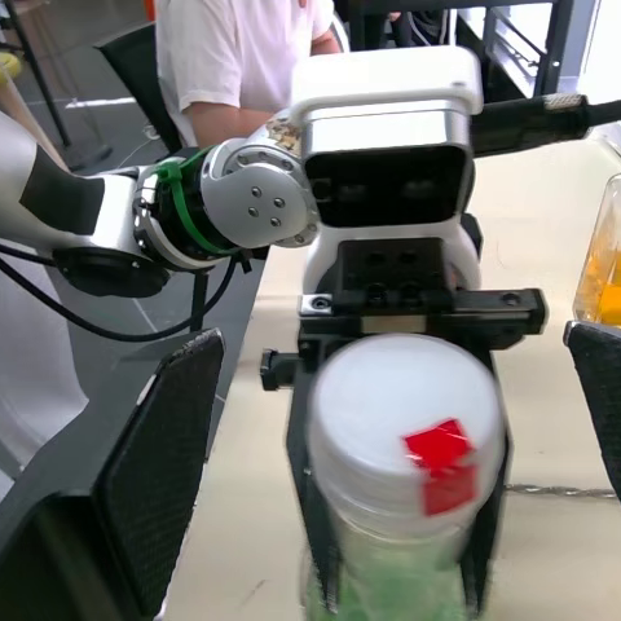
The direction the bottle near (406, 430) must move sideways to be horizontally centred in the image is left.
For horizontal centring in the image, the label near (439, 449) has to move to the left.
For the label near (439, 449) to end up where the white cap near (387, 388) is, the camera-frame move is 0.01 m to the left, 0.01 m up and 0.01 m forward.
